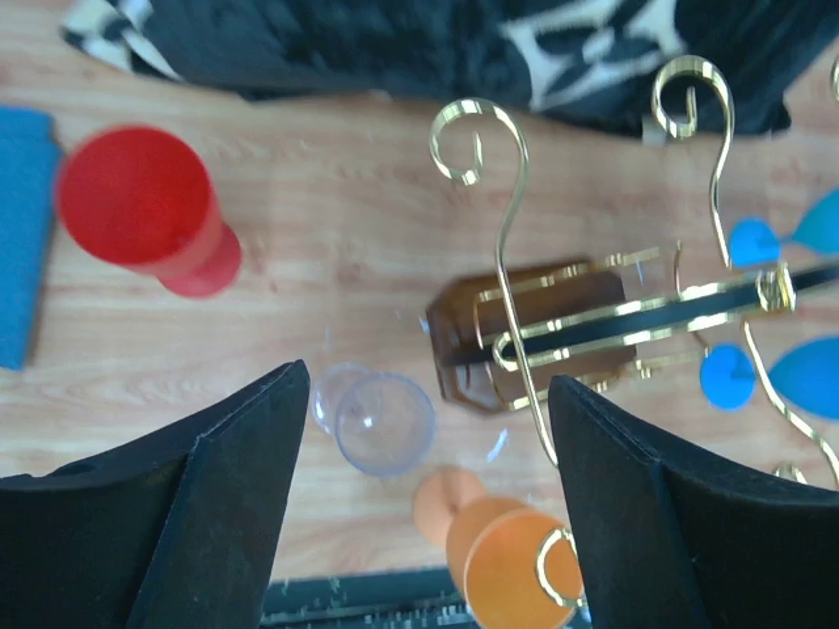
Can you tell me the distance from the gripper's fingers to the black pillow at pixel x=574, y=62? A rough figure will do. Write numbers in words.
Thirty-four centimetres
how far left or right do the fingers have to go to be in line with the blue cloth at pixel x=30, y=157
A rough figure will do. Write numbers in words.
Left by thirty-three centimetres
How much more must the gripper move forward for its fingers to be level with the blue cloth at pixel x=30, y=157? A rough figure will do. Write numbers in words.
Twenty-seven centimetres
